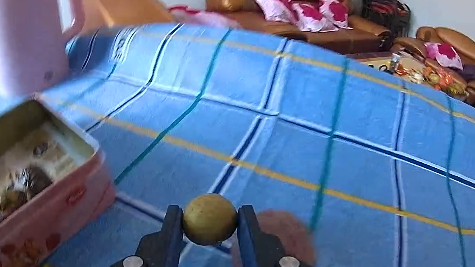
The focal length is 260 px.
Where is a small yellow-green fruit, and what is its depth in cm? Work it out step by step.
Position in the image: (210, 218)
Edge pixels: (183, 221), (236, 217)
Span in the image = √((236 − 183)² + (221 − 217)²) = 53 px
True span ≈ 2.3 cm
Depth = focal length × true span / span in the image = 260 × 2.3 / 53 = 11.3 cm
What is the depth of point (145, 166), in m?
0.221
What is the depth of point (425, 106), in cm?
22.0
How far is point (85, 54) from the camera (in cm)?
39.8
